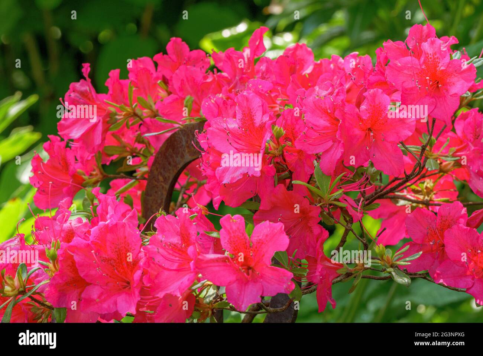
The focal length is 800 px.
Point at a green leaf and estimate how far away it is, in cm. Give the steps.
Position in the image: (160, 132)
Edges: (142, 136), (178, 127)
Size in pixels = sqrt((178 - 142)^2 + (136 - 127)^2) = 37 px
Actual size: about 2.8 cm
Distance = focal length * actual size / size in pixels = 800 * 2.8 / 37 = 60.5 cm
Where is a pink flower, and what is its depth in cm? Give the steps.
Position in the image: (247, 262)
Edges: (242, 217), (251, 303)
Size in pixels = sqrt((251 - 242)^2 + (303 - 217)^2) = 86 px
Actual size: about 5.3 cm
Distance = focal length * actual size / size in pixels = 800 * 5.3 / 86 = 49.3 cm
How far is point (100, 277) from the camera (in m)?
0.516
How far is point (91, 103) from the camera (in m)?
0.637
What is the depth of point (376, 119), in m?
0.513
